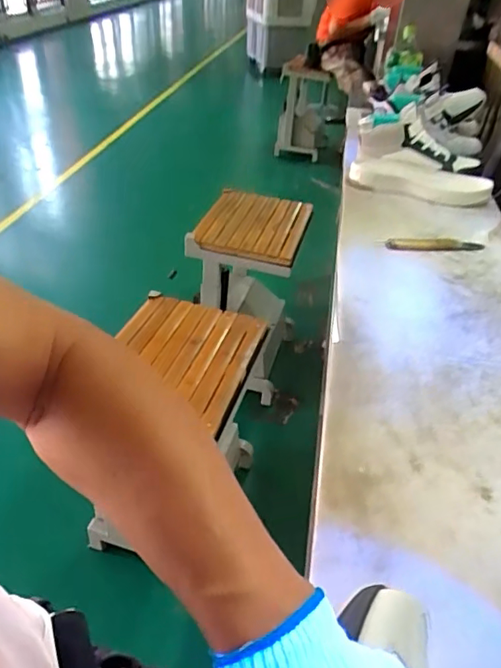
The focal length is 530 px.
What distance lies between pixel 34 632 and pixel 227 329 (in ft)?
2.526

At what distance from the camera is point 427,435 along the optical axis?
1.831ft

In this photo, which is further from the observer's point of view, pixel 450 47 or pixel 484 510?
pixel 450 47

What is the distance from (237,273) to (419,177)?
0.853 metres

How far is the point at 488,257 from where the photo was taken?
907mm

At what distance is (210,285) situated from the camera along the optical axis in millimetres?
1511

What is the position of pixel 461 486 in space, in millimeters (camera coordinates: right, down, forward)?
(203, 148, 508)

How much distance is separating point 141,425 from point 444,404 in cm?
40.5

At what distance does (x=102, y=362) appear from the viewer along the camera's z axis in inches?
12.82

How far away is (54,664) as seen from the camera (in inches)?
16.53

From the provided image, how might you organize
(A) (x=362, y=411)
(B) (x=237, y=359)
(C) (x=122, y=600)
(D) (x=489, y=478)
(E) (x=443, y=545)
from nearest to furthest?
(E) (x=443, y=545), (D) (x=489, y=478), (A) (x=362, y=411), (B) (x=237, y=359), (C) (x=122, y=600)

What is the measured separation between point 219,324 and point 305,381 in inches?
27.13

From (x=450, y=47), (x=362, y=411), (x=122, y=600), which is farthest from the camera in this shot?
(x=450, y=47)

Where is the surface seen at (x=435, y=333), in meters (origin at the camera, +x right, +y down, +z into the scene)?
(0.245, 0.000, 0.710)

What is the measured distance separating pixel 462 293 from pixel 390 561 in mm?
489

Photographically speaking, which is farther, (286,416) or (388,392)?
(286,416)

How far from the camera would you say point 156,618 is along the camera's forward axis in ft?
4.123

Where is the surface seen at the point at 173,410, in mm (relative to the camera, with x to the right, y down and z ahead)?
(-48, 47, 323)

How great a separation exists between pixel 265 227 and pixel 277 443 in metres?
0.644

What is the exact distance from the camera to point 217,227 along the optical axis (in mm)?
1554

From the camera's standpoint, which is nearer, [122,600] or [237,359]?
[237,359]

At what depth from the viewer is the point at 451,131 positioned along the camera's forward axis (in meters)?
1.280

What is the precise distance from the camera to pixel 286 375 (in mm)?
1785
